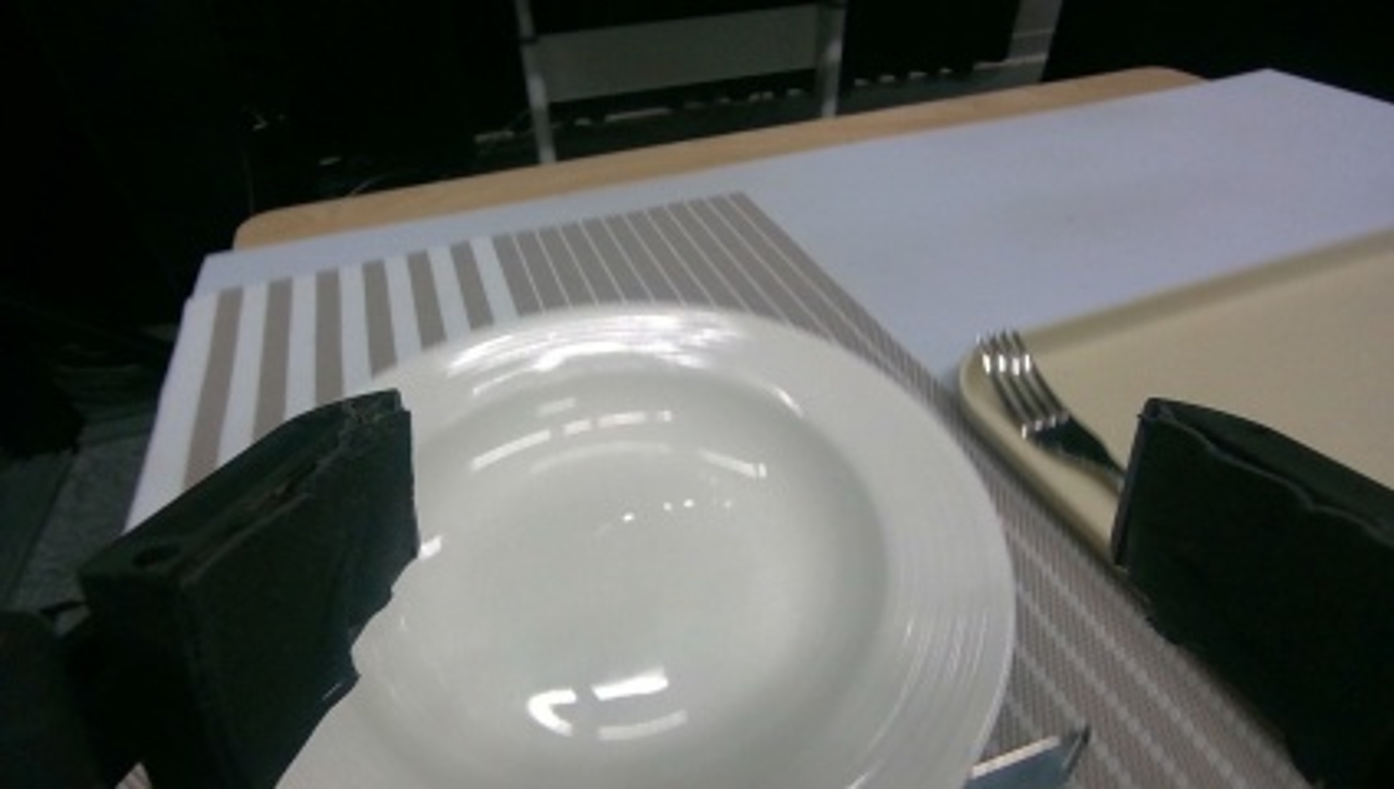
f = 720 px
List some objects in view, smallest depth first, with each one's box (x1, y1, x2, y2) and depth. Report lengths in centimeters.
1. white plate: [283, 306, 1013, 789]; 22.6 cm
2. silver fork: [976, 329, 1124, 493]; 27.8 cm
3. beige tray: [960, 230, 1394, 556]; 30.4 cm
4. striped placemat: [132, 194, 1305, 789]; 31.2 cm
5. metal chair: [513, 0, 845, 164]; 158.9 cm

